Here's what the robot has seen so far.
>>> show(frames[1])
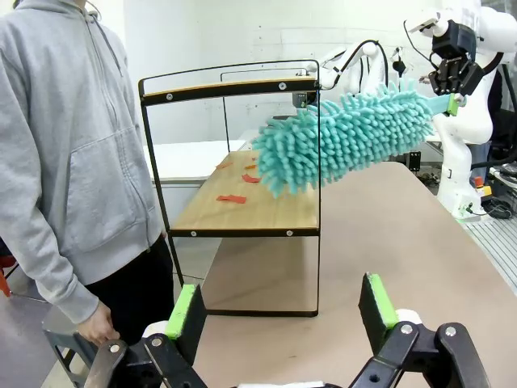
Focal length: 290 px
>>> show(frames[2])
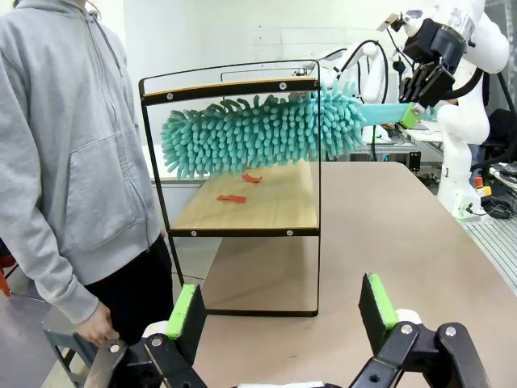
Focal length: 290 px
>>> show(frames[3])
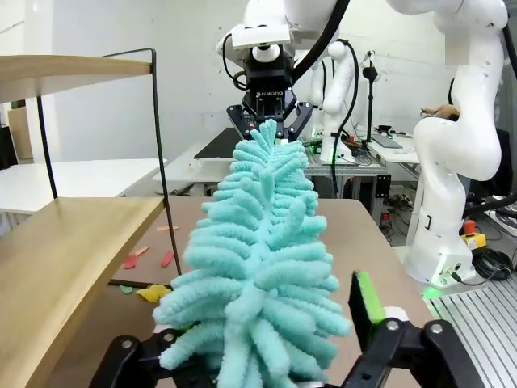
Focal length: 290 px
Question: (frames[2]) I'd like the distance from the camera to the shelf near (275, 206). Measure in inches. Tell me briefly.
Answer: 16.6 inches, roughly.

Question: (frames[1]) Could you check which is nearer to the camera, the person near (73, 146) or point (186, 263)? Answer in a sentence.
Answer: The person near (73, 146) is nearer the lens.

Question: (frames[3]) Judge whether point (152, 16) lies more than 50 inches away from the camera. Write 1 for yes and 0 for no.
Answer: 1

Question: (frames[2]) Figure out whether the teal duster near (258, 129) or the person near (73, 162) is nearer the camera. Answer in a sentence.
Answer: I'd say the teal duster.

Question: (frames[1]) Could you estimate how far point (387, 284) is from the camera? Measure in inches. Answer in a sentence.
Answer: I'd say 18.6 inches.

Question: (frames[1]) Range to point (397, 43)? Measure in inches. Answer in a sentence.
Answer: I'd estimate 118.9 inches.

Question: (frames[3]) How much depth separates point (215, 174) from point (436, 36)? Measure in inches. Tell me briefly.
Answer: 41.2 inches, approximately.

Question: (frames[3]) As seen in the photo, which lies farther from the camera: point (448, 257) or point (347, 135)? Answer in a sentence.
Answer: Point (347, 135) is the more distant one.

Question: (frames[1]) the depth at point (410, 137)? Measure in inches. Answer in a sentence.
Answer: It's roughly 15.1 inches from the lens.

